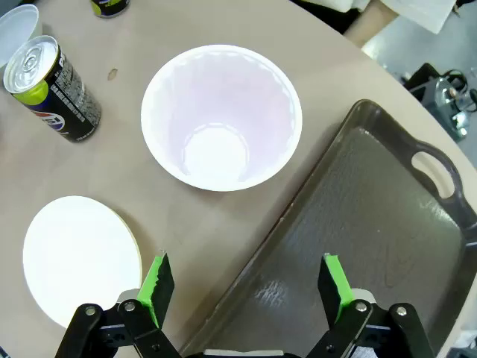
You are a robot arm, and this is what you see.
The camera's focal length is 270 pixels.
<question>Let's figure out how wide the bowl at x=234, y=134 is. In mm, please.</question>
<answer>98 mm</answer>
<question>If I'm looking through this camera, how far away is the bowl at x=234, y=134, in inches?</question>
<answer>10.4 in</answer>
